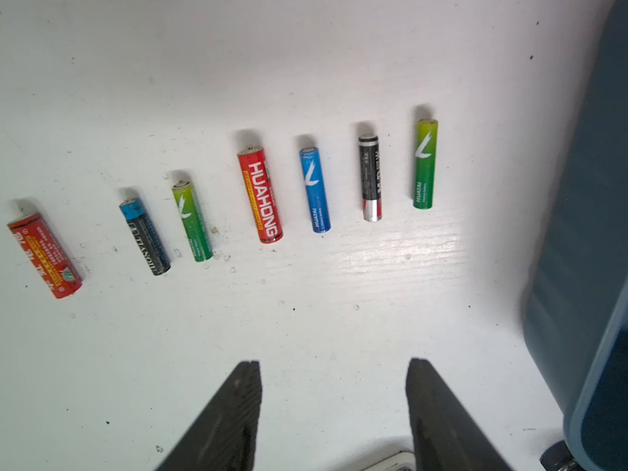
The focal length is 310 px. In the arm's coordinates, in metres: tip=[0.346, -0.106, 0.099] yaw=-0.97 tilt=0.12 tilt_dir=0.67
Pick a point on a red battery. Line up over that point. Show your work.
Red battery: pixel (41, 247)
Going straight down, the gripper lands at: (338, 233)
Offset right in the image ~ -0.164 m
Offset up in the image ~ -0.003 m
Image right, in the arm's axes = (cos(yaw), sin(yaw)) = (cos(-0.97), sin(-0.97)) = (0.565, -0.825)
Image up, in the arm's axes = (-sin(yaw), cos(yaw)) = (0.825, 0.565)
Move = offset right * image right + offset up * image up = -0.164 * (0.565, -0.825) + (-0.003) * (0.825, 0.565) = (-0.095, 0.134) m
New position = tip + move = (0.346, -0.106) + (-0.095, 0.134) = (0.251, 0.028) m
Length of the move = sqrt((-0.095)**2 + 0.134**2) = 0.164 m
Lined up already (within 0.02 m)? 0.164 >= 0.02, so no
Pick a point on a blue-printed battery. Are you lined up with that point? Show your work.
Blue-printed battery: pixel (310, 164)
Going straight down, the gripper lands at: (338, 233)
Offset right in the image ~ -0.013 m
Offset up in the image ~ 0.041 m
Image right, in the arm's axes = (cos(yaw), sin(yaw)) = (cos(-0.97), sin(-0.97)) = (0.565, -0.825)
Image up, in the arm's axes = (-sin(yaw), cos(yaw)) = (0.825, 0.565)
Move = offset right * image right + offset up * image up = -0.013 * (0.565, -0.825) + 0.041 * (0.825, 0.565) = (0.026, 0.034) m
New position = tip + move = (0.346, -0.106) + (0.026, 0.034) = (0.372, -0.072) m
Length of the move = sqrt(0.026**2 + 0.034**2) = 0.043 m
Lined up (within 0.02 m)? 0.043 >= 0.02, so no
